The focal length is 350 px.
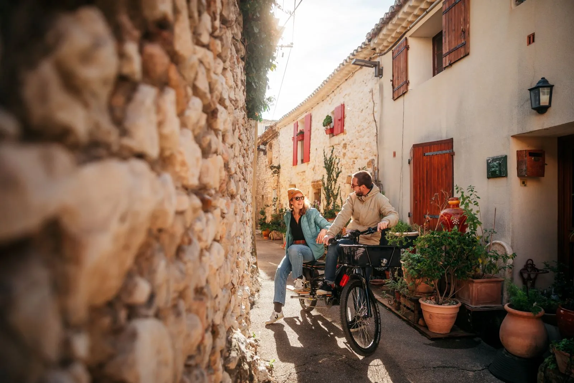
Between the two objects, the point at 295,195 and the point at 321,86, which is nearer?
the point at 295,195

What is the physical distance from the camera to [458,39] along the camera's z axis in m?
5.44

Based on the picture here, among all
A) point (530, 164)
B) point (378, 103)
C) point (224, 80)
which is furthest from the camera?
point (378, 103)

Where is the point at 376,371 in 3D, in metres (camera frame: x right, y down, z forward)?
(0.78, 1.57, 3.09)

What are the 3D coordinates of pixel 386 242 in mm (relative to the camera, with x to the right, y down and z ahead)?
(1630, 840, 5785)

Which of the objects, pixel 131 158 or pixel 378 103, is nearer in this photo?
pixel 131 158

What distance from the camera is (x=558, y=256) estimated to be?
4.41m

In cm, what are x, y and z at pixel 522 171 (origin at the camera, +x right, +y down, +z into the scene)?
(288, -24, 431)

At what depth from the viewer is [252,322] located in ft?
13.9

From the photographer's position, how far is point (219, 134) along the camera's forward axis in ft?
6.02

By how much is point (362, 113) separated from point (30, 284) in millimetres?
8695

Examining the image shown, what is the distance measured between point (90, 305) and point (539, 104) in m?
4.65

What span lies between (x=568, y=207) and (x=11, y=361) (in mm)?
5478

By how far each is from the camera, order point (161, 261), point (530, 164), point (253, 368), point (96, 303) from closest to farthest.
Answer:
point (96, 303), point (161, 261), point (253, 368), point (530, 164)

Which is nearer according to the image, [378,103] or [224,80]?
[224,80]

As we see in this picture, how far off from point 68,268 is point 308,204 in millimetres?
3988

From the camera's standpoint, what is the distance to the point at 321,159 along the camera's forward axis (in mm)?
11203

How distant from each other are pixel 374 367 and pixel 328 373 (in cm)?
44

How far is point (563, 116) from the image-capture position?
3.80 meters

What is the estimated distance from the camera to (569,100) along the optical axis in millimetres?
3721

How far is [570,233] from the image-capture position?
4.31m

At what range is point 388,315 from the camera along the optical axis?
470cm

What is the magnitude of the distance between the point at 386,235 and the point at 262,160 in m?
14.5
